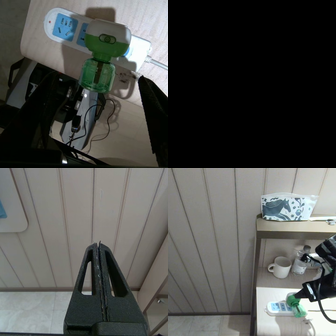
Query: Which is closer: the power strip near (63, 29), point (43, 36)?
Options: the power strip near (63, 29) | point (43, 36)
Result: the power strip near (63, 29)
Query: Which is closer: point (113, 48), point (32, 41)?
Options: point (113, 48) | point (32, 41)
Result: point (113, 48)
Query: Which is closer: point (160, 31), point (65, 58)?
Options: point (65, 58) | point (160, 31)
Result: point (160, 31)
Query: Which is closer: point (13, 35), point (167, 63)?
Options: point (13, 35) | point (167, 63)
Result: point (167, 63)
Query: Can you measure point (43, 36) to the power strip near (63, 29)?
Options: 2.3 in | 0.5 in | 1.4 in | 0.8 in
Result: 2.3 in
